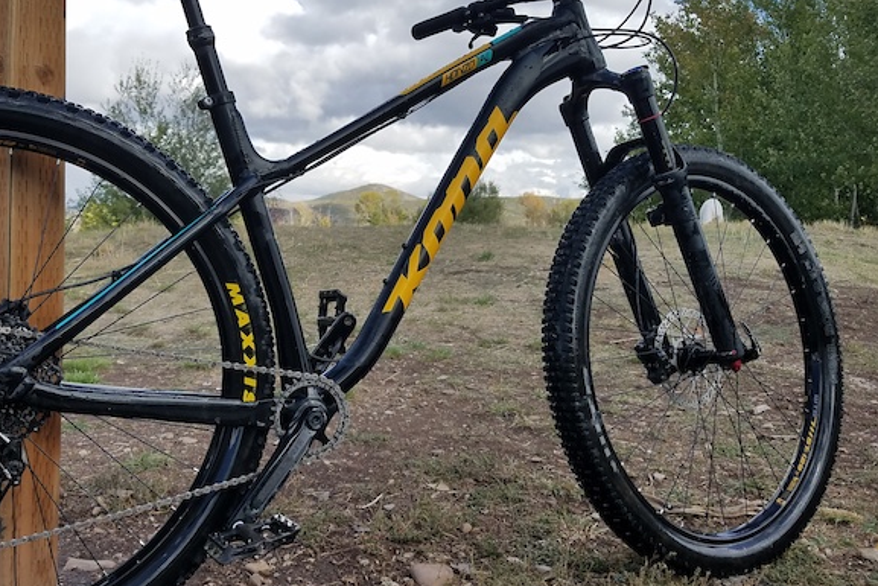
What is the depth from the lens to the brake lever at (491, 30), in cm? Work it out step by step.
Edge pixels: (467, 45), (529, 16)
Real span across the view ≈ 12.9 cm
Span in pixels = √((529 - 467)² + (45 - 16)²) = 68 px
Focal length ≈ 910 px
Depth = focal length × real span / span in pixels = 910 × 12.9 / 68 = 172.6 cm
